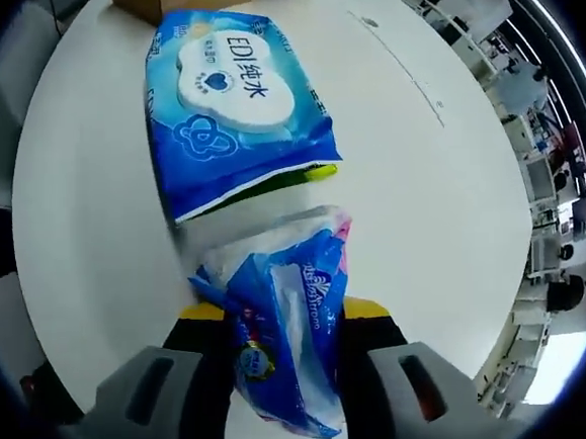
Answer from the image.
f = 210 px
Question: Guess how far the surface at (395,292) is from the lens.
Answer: about 6.6 in

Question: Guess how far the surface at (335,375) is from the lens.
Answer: about 2.7 in

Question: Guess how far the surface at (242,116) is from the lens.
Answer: about 4.2 in

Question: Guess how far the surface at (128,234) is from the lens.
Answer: about 4.6 in

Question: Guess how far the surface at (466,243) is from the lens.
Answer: about 8.3 in

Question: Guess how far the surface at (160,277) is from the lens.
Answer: about 4.7 in

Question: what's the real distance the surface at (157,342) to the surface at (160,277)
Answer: about 2.0 in

